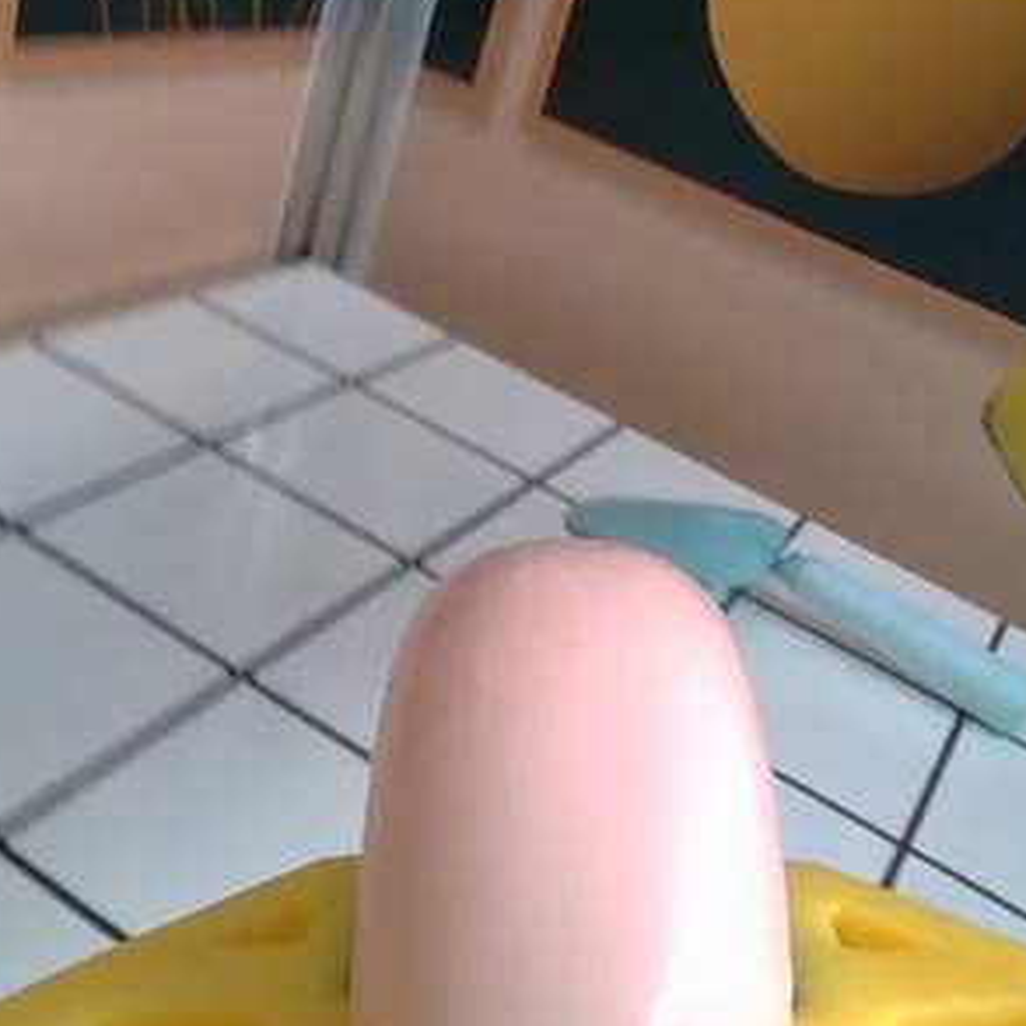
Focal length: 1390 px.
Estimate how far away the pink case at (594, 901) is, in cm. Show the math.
Real size: about 1.9 cm
Edge pixels: (358, 901), (786, 901)
Size in the image = 786 - 358 = 428 px
Distance from the camera = focal length * real size / size in the image = 1390 * 1.9 / 428 = 6.2 cm
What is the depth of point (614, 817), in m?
0.059
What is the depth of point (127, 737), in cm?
39.6
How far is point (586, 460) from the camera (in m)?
0.636
